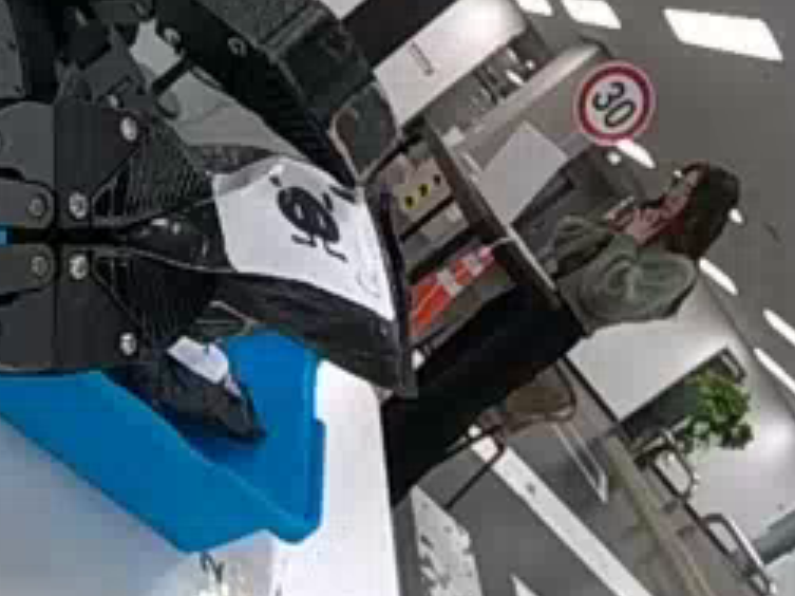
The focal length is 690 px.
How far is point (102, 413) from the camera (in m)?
0.340
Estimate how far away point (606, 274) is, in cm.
208.6
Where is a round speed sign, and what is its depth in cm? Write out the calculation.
Position in the image: (616, 96)
Opposite edges: (577, 120), (651, 83)
Size in the image = √((651 - 577)² + (120 - 83)²) = 83 px
Physical size ≈ 42.9 cm
Depth = focal length × physical size / size in the image = 690 × 42.9 / 83 = 356.6 cm
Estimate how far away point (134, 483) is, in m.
0.366
